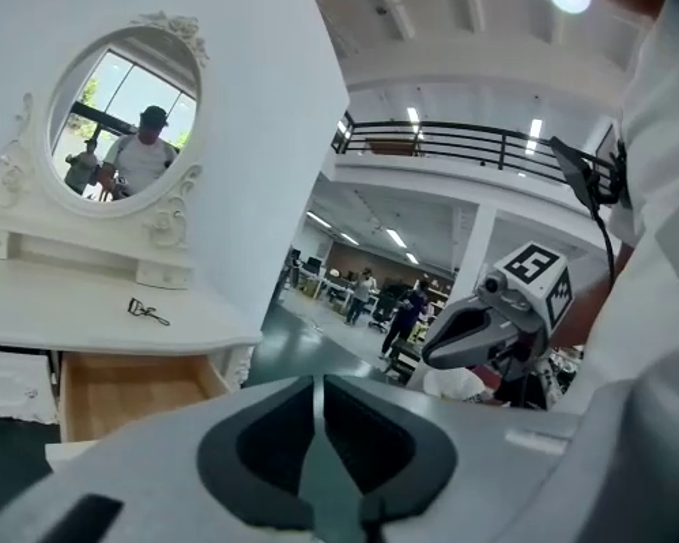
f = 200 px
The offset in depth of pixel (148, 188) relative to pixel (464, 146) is -2.102 meters.
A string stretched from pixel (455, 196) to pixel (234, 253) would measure 2.637 meters.
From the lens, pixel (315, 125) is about 0.981 meters away.
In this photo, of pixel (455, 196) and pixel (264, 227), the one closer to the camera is pixel (264, 227).
